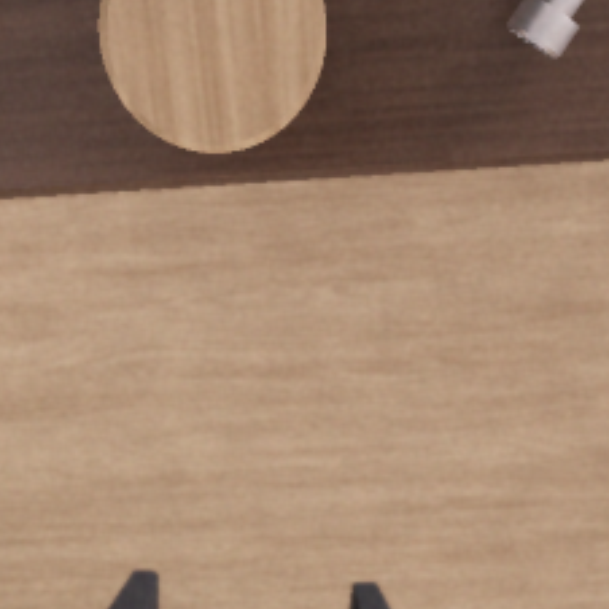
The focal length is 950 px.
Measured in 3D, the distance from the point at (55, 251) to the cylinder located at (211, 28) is 91 cm.
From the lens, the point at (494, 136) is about 16 cm away.
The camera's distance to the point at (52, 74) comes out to 16 cm.
